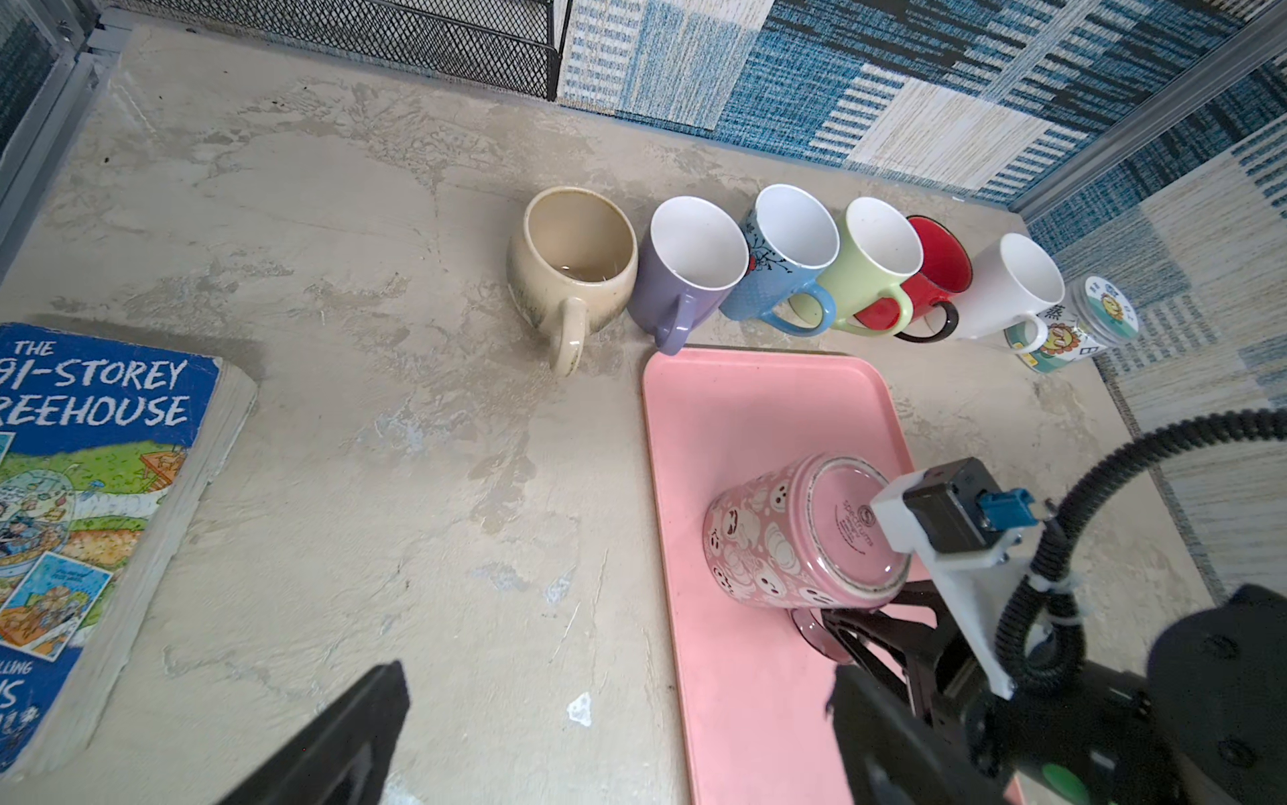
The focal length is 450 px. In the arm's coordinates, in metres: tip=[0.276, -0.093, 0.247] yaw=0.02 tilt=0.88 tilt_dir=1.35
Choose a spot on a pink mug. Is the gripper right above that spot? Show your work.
Pink mug: at (787, 544)
Where the gripper would land: (518, 603)
Offset right in the picture ≈ 0.144 m
Offset up in the picture ≈ 0.030 m
Picture right, in the arm's axes = (cos(yaw), sin(yaw)) = (cos(0.02), sin(0.02)) = (1.000, 0.020)
Picture up, in the arm's axes = (-sin(yaw), cos(yaw)) = (-0.020, 1.000)
Move = offset right × picture right + offset up × picture up = 0.144 × (1.000, 0.020) + 0.030 × (-0.020, 1.000) = (0.143, 0.033) m
New position = tip + move = (0.276, -0.093) + (0.143, 0.033) = (0.419, -0.060) m
Length of the move = √(0.143² + 0.033²) = 0.147 m
Lined up (within 0.02 m)? 0.147 ≥ 0.02, so no
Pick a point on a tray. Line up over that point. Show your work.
Tray: at (752, 418)
Where the gripper would land: (518, 603)
Offset right in the picture ≈ 0.201 m
Offset up in the picture ≈ 0.142 m
Picture right, in the arm's axes = (cos(yaw), sin(yaw)) = (cos(0.02), sin(0.02)) = (1.000, 0.020)
Picture up, in the arm's axes = (-sin(yaw), cos(yaw)) = (-0.020, 1.000)
Move = offset right × picture right + offset up × picture up = 0.201 × (1.000, 0.020) + 0.142 × (-0.020, 1.000) = (0.198, 0.146) m
New position = tip + move = (0.276, -0.093) + (0.198, 0.146) = (0.474, 0.053) m
Length of the move = √(0.198² + 0.146²) = 0.246 m
Lined up before moving (within 0.02 m)? 0.246 ≥ 0.02, so no
